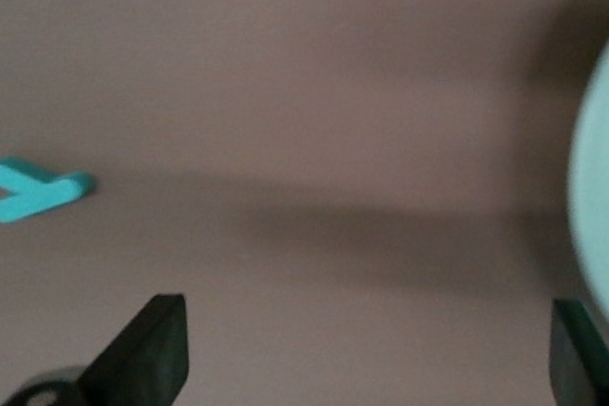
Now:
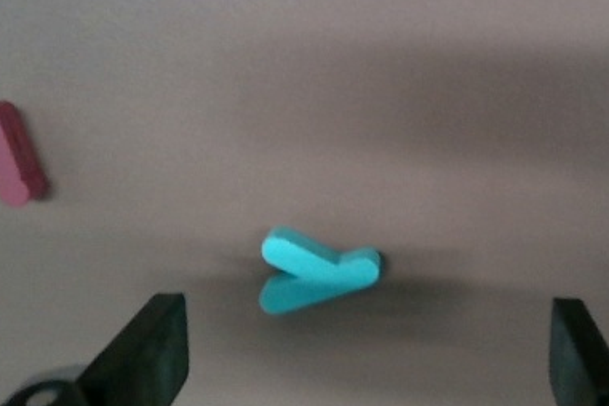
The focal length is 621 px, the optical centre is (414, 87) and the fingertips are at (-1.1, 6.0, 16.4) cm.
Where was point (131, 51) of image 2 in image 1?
out of view
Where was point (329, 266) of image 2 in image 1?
[40, 185]
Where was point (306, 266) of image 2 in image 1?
[24, 185]
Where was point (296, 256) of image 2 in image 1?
[14, 178]
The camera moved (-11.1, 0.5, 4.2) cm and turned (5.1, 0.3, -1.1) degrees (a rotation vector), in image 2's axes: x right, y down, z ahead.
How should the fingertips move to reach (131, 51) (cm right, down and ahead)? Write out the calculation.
Same point in image 1: out of view, so can't triangulate
Estimated depth ≈ 16.6 cm
Right of the camera = (x − centre x) × depth / focal length = (131 − 414) × 16.6 / 621 = -7.6 cm
Down from the camera = (y − centre y) × depth / focal length = (51 − 87) × 16.6 / 621 = -1.0 cm
From the fingertips = (right, down, depth) − fingertips = (-7.6, -1.0, 16.6) − (-1.1, 6.0, 16.4) = (-6.5, -7.0, 0.2) cm
Between the fingers? no
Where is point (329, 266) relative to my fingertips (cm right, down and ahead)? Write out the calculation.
Same point in image 1: (40, 185)
Lens distortion: small
Corrected for the turn = (40, 185) rotated by (-5.1, -0.3, 1.1) degrees = (26, 236)
Parallax in x = 26 − 329 = -303 px
Pixels from centre = 26 − 414 = -388 px
Depth = (focal length × move right − pixels from centre × move ahead) / parallax = (621 × (-11.1) − (-388) × 4.2) / (-303) = (-6893.1 − (-1629.6)) / (-303) = -5263.5 / (-303) = 17.4 cm
Right of the camera = (x − centre x) × depth / focal length = (329 − 414) × 17.4 / 621 = -2.4 cm
Down from the camera = (y − centre y) × depth / focal length = (266 − 87) × 17.4 / 621 = 5.0 cm
From the fingertips = (right, down, depth) − fingertips = (-2.4, 5.0, 17.4) − (-1.1, 6.0, 16.4) = (-1.3, -1.0, 1.0) cm
Between the fingers? maybe
